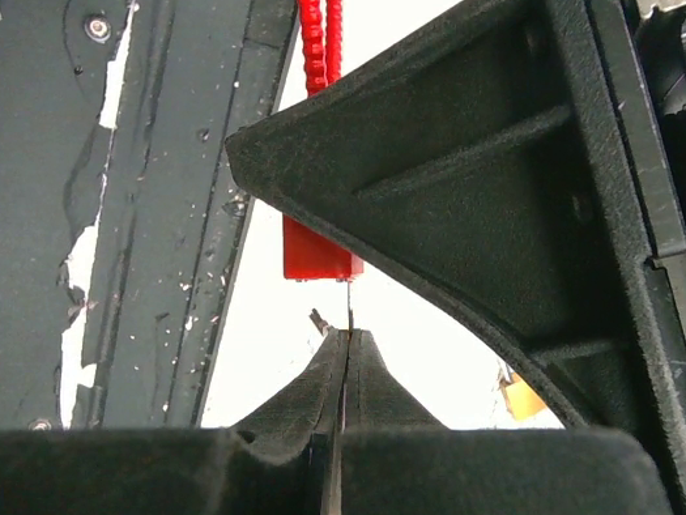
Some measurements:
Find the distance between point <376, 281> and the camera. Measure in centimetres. Around 39 cm.
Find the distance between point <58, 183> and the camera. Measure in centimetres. Around 29 cm.
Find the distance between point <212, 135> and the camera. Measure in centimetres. Around 32 cm.
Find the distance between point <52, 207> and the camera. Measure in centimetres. Around 30 cm.
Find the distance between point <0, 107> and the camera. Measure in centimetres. Around 28 cm.
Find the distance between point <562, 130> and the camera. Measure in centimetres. Around 8 cm.
